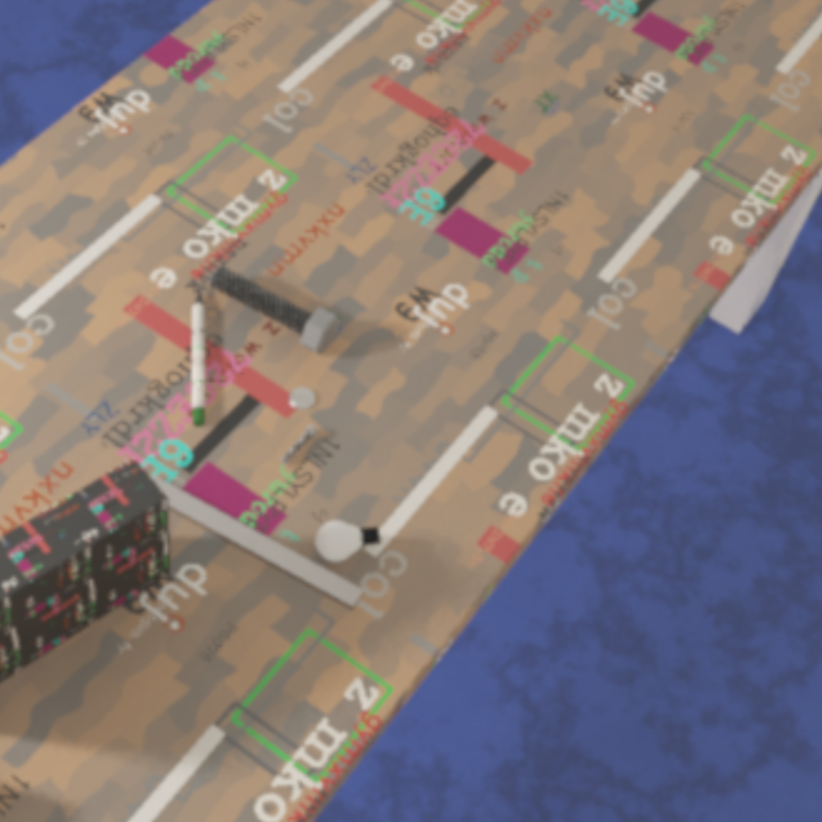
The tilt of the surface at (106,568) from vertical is 0 degrees.
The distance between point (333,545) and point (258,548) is 5.5cm.
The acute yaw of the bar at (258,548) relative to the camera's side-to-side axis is 28 degrees.
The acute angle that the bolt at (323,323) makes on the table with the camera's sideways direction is 29 degrees.
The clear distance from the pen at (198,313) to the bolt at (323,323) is 0.9cm.
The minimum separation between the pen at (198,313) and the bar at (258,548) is 5.4cm.
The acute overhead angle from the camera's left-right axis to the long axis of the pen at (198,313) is 86 degrees.
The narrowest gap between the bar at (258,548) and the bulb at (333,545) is 0.7cm.
